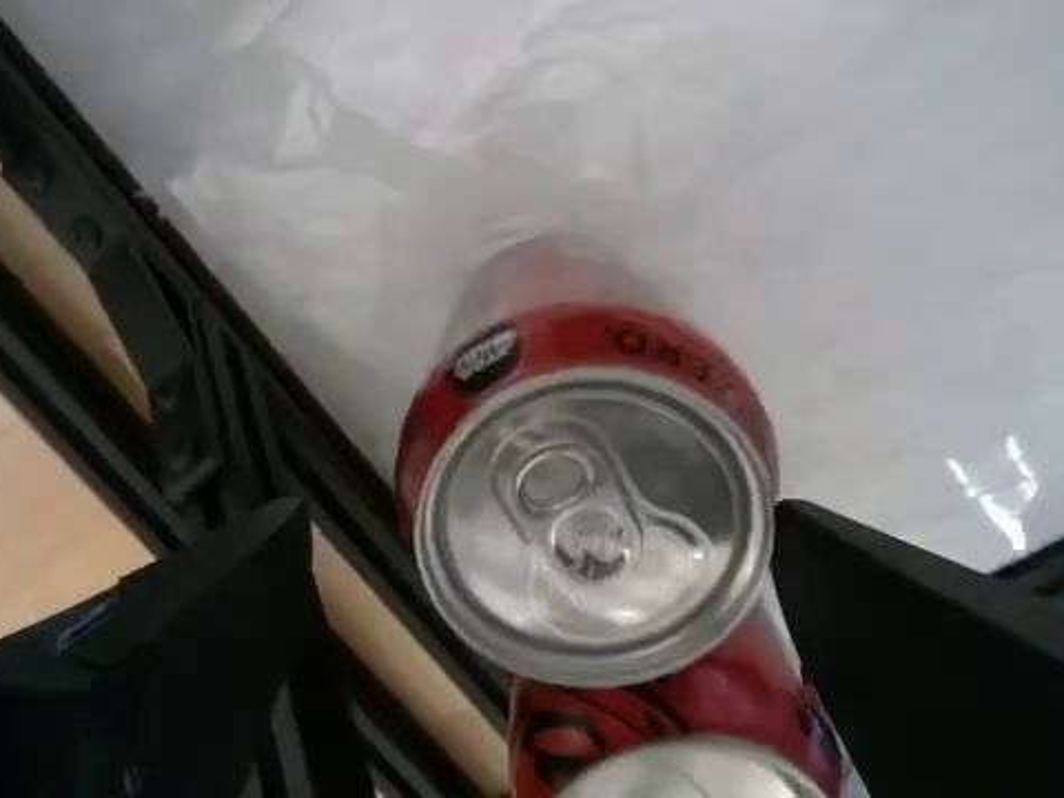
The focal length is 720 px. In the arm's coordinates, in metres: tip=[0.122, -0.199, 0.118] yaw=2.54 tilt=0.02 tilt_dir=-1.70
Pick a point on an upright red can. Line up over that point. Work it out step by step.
Upright red can: pixel (588, 522)
Where the gripper would land: (513, 498)
Gap right in the image ≈ 0.012 m
Gap up in the image ≈ -0.004 m
Image right, in the arm's axes = (cos(yaw), sin(yaw)) = (cos(2.54), sin(2.54)) = (-0.824, 0.566)
Image up, in the arm's axes = (-sin(yaw), cos(yaw)) = (-0.566, -0.824)
Move = gap right × image right + gap up × image up = 0.012 × (-0.824, 0.566) + (-0.004) × (-0.566, -0.824) = (-0.008, 0.010) m
New position = tip + move = (0.122, -0.199) + (-0.008, 0.010) = (0.114, -0.189) m
Length of the move = √((-0.008)² + 0.010²) = 0.013 m
Already lined up (within 0.02 m)? 0.013 < 0.02, so yes
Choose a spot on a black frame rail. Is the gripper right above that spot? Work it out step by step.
Black frame rail: pixel (160, 377)
Where the gripper would land: (513, 498)
Gap right in the image ≈ -0.092 m
Gap up in the image ≈ -0.002 m
Image right, in the arm's axes = (cos(yaw), sin(yaw)) = (cos(2.54), sin(2.54)) = (-0.824, 0.566)
Image up, in the arm's axes = (-sin(yaw), cos(yaw)) = (-0.566, -0.824)
Move = gap right × image right + gap up × image up = -0.092 × (-0.824, 0.566) + (-0.002) × (-0.566, -0.824) = (0.077, -0.050) m
New position = tip + move = (0.122, -0.199) + (0.077, -0.050) = (0.199, -0.249) m
Length of the move = √(0.077² + (-0.050)²) = 0.092 m
Lined up (within 0.02 m)? 0.092 ≥ 0.02, so no
